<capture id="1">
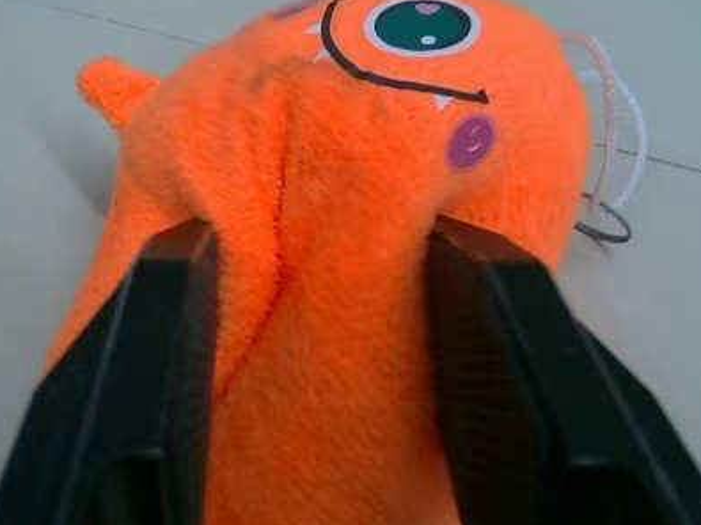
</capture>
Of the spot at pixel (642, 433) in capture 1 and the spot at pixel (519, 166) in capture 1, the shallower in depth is the spot at pixel (642, 433) in capture 1.
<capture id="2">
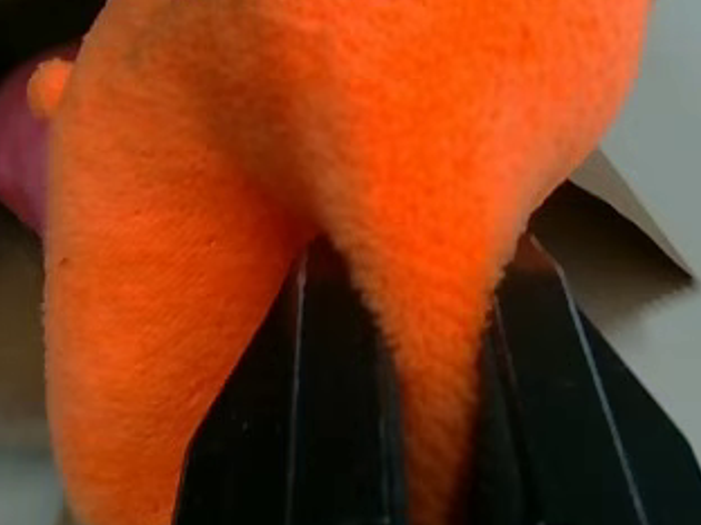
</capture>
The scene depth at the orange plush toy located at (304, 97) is 82 millimeters.
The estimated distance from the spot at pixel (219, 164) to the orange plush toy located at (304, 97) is 21 millimeters.
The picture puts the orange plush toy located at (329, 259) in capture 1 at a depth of 90 millimeters.
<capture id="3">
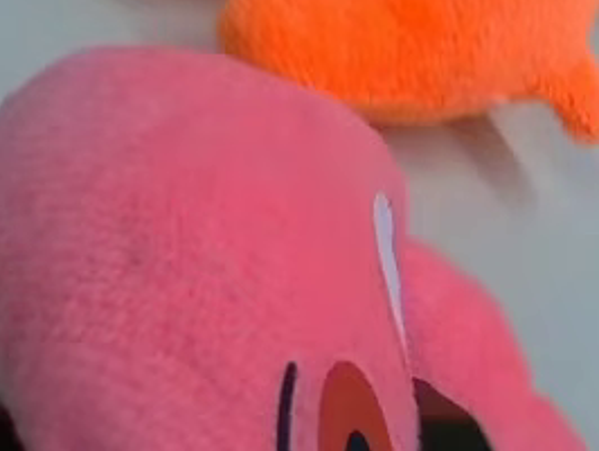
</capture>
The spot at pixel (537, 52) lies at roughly 167 millimeters from the camera.
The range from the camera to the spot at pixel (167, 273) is 65 millimeters.
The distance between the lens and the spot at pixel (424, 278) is 119 millimeters.
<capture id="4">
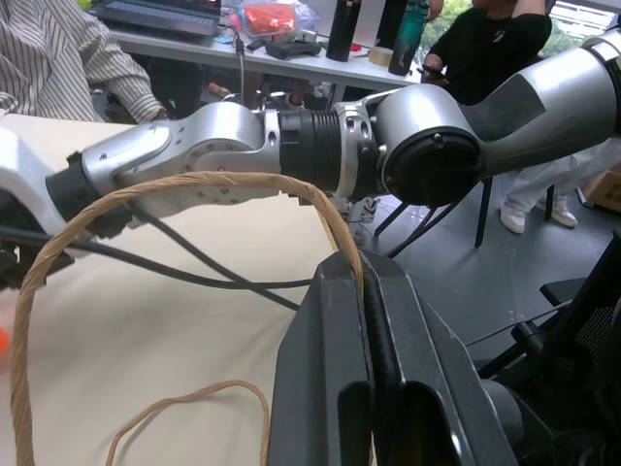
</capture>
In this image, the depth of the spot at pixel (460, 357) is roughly 64 millimeters.
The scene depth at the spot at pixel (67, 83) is 885 millimeters.
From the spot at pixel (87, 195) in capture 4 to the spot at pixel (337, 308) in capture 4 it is 245 millimeters.
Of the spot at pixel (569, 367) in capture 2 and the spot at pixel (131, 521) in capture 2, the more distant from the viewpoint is the spot at pixel (131, 521) in capture 2.
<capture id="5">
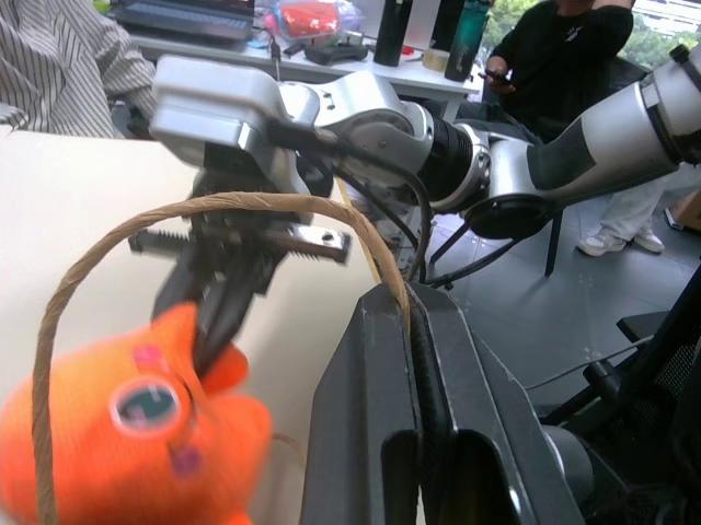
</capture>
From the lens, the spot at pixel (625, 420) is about 590 millimeters away.
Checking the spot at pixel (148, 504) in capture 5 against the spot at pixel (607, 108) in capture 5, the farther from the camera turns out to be the spot at pixel (607, 108) in capture 5.
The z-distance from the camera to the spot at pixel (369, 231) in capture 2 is 76 millimeters.
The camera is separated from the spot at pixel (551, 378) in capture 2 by 65 millimeters.
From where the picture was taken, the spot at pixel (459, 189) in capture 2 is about 75 millimeters away.
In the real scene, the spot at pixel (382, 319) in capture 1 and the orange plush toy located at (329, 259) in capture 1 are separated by 10 millimeters, point to point.
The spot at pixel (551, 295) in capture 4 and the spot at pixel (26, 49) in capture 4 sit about 1157 millimeters from each other.
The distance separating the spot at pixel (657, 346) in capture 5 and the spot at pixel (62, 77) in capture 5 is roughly 1128 millimeters.
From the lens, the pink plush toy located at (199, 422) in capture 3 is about 60 millimeters away.
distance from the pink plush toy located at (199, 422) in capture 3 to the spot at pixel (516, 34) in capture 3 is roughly 123 millimeters
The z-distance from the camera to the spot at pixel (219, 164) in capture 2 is 99 millimeters.
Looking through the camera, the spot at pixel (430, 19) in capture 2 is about 79 millimeters away.
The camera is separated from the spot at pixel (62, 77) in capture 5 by 863 millimeters.
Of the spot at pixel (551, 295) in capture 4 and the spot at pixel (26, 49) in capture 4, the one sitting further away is the spot at pixel (26, 49) in capture 4.
